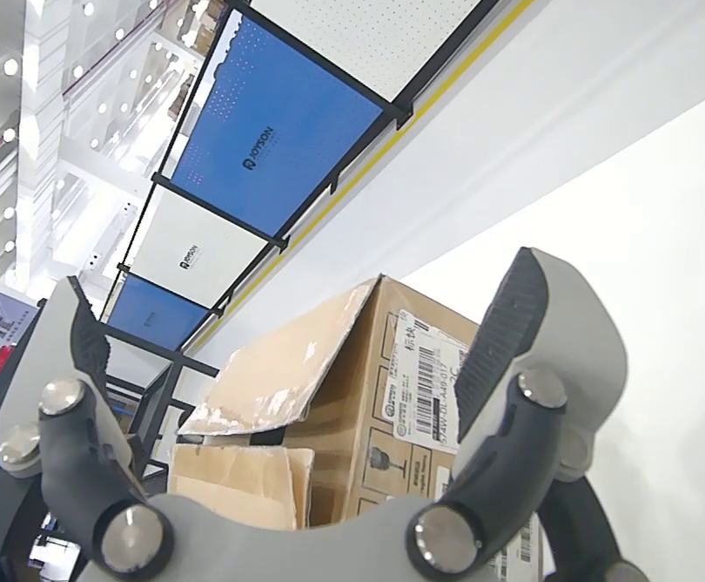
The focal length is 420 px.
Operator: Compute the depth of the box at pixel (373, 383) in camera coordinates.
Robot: 27 cm
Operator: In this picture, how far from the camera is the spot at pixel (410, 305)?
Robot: 31 cm
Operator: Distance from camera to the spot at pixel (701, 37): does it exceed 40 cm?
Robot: Yep
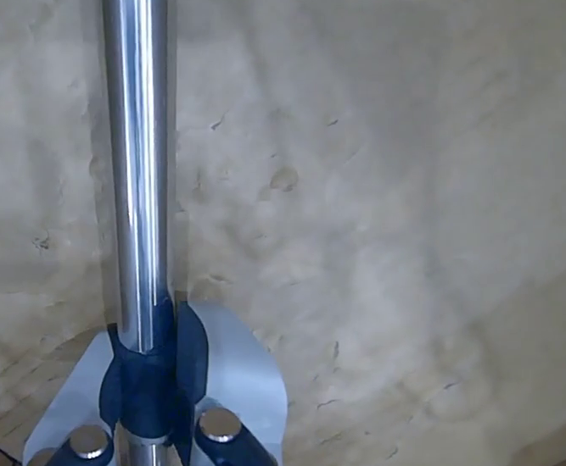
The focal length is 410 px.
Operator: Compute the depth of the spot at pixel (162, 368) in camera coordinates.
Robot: 12 cm
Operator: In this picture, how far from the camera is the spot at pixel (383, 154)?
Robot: 14 cm
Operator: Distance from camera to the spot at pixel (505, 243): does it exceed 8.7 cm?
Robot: Yep
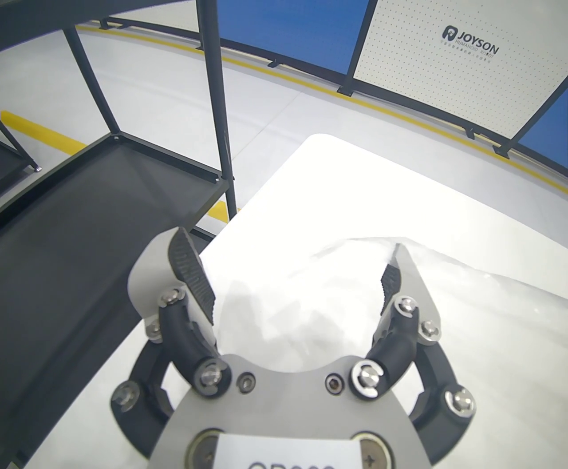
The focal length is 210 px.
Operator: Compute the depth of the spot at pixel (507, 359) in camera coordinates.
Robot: 17 cm
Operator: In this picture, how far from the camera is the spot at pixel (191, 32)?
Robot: 164 cm
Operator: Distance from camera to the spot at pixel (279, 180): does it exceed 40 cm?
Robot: Nope
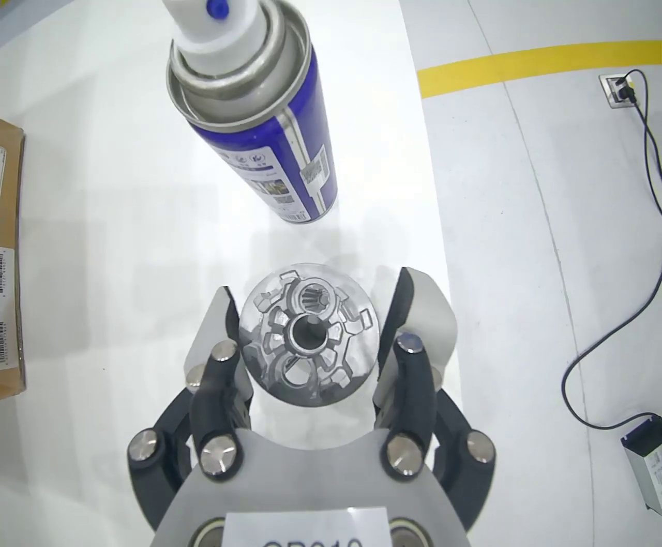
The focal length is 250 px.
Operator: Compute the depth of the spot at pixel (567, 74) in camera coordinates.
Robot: 66 cm
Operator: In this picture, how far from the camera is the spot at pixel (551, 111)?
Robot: 66 cm
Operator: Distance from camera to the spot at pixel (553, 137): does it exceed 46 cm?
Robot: Yep
